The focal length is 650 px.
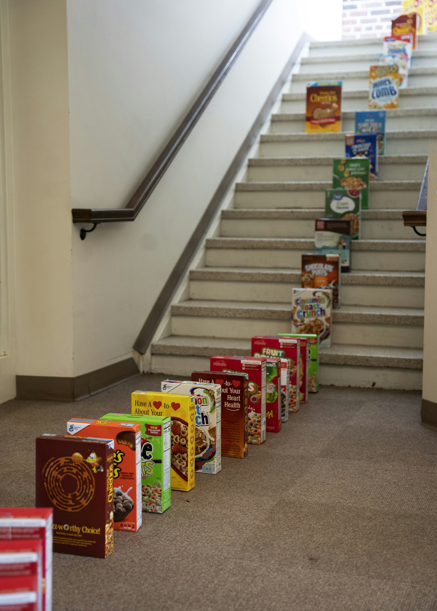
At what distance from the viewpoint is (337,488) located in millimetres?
2260

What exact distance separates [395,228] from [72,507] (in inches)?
134

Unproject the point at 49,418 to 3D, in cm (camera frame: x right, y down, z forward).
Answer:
(-79, 53, 304)

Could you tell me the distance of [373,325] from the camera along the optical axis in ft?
13.0

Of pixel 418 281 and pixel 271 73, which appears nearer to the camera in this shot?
pixel 418 281

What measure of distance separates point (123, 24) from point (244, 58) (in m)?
1.90

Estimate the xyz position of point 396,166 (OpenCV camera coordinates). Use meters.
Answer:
(1.35, -1.05, 4.95)

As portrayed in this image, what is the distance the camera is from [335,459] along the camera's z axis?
2557mm

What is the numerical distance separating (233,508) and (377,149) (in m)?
3.61

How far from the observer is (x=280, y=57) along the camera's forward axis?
6.08m

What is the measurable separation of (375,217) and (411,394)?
149 cm

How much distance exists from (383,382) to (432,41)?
4239 millimetres

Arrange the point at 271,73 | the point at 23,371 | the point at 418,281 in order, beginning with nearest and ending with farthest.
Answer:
the point at 23,371, the point at 418,281, the point at 271,73

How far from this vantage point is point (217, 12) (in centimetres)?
487

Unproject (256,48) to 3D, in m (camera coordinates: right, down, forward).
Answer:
(0.32, -2.18, 5.54)

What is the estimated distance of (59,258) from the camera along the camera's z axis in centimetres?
327

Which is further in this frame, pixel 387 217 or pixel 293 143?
pixel 293 143

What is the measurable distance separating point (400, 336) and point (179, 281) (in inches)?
59.0

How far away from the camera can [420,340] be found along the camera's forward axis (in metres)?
3.87

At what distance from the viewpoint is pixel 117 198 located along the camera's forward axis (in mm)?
3643

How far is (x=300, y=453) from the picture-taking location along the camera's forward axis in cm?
263

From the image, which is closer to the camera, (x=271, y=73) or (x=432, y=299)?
(x=432, y=299)

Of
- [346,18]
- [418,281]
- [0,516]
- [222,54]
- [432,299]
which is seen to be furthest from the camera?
[346,18]
